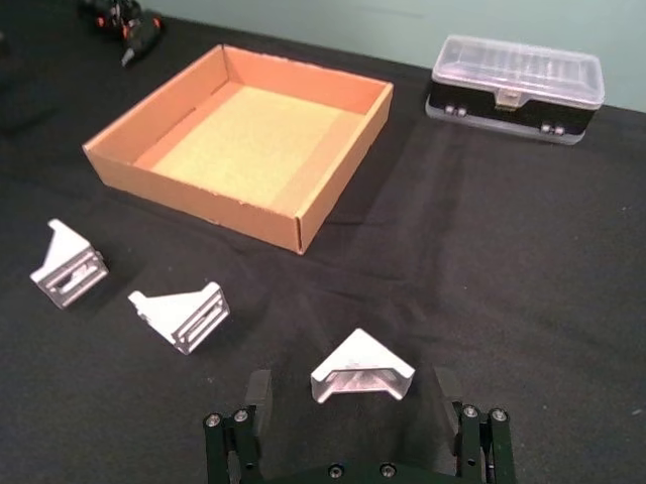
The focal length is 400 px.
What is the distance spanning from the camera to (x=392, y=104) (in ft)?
1.438

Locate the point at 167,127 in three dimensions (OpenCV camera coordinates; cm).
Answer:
(-15.5, -11.6, 39.5)

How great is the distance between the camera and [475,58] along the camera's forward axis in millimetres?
399

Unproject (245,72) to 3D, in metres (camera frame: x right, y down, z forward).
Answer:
(-0.086, -0.193, 0.445)

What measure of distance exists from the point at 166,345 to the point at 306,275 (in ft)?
0.347

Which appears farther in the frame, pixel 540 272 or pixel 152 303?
pixel 540 272

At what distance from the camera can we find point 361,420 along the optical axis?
231 mm

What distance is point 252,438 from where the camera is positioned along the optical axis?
12.8 centimetres

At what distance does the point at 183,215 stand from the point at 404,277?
0.607 ft

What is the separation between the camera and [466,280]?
29.1cm

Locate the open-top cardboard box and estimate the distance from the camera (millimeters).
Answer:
(202, 196), 301 millimeters

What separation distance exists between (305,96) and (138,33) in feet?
0.802

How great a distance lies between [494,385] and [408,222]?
5.46 inches

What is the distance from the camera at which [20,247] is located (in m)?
0.308

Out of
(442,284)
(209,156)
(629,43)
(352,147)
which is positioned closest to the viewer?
(442,284)

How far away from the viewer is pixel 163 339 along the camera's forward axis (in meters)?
0.261

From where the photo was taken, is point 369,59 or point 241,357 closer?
point 241,357

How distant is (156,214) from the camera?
1.080 feet
